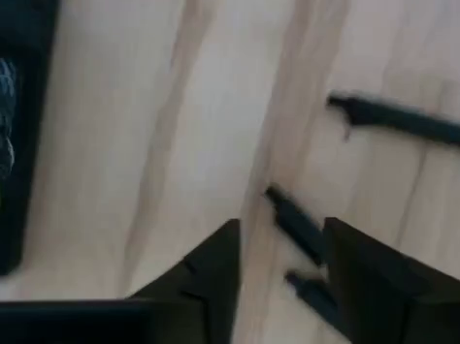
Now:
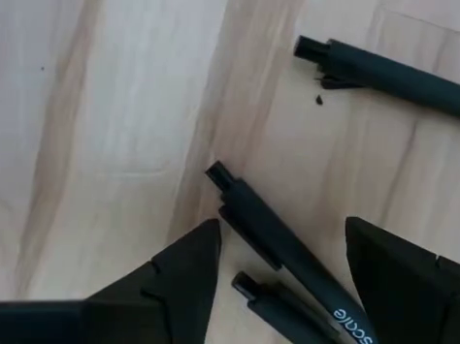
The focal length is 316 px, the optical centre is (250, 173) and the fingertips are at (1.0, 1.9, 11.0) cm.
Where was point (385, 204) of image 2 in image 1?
[403, 218]
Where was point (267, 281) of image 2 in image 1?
[313, 277]
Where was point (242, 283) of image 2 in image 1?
[289, 279]
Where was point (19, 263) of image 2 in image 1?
[124, 263]
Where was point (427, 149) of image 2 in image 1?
[436, 172]
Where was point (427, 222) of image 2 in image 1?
[438, 232]
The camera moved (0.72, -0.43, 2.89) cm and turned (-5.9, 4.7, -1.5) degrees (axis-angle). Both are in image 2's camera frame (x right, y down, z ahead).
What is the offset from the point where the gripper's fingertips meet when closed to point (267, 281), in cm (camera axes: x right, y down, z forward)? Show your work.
Match in image 1: (313, 277)
Lens distortion: small
With the camera's turn undone = (313, 277) rotated by (5.9, -4.7, 1.5) degrees = (283, 242)
Shift in y = 242 - 281 = -39 px
Pixels from centre = 242 - 173 = 69 px
Depth = (focal length * move down - pixels from centre * move ahead) / shift = (316 * (-0.43) - 69 * 2.89) / (-39) = (-135.88 - 199.41) / (-39) = -335.29 / (-39) = 8.6 cm
Right of the camera = (x - centre x) * depth / focal length = (267 - 250) * 8.6 / 316 = 0.5 cm
Down from the camera = (y - centre y) * depth / focal length = (281 - 173) * 8.6 / 316 = 2.9 cm
Offset = (right, down, depth) - fingertips = (0.5, 2.9, 8.6) - (1.0, 1.9, 11.0) = (-0.5, 1.0, -2.4) cm
Between the fingers? maybe
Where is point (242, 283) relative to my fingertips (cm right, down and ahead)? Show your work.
Match in image 1: (289, 279)
Lens distortion: small
With the camera's turn undone = (289, 279) rotated by (5.9, -4.7, 1.5) degrees = (260, 244)
Shift in y = 244 - 283 = -39 px
Pixels from centre = 244 - 173 = 71 px
Depth = (focal length * move down - pixels from centre * move ahead) / shift = (316 * (-0.43) - 71 * 2.89) / (-39) = (-135.88 - 205.19) / (-39) = -341.07 / (-39) = 8.7 cm
Right of the camera = (x - centre x) * depth / focal length = (242 - 250) * 8.7 / 316 = -0.2 cm
Down from the camera = (y - centre y) * depth / focal length = (283 - 173) * 8.7 / 316 = 3.0 cm
Offset = (right, down, depth) - fingertips = (-0.2, 3.0, 8.7) - (1.0, 1.9, 11.0) = (-1.2, 1.1, -2.3) cm
Between the fingers? yes
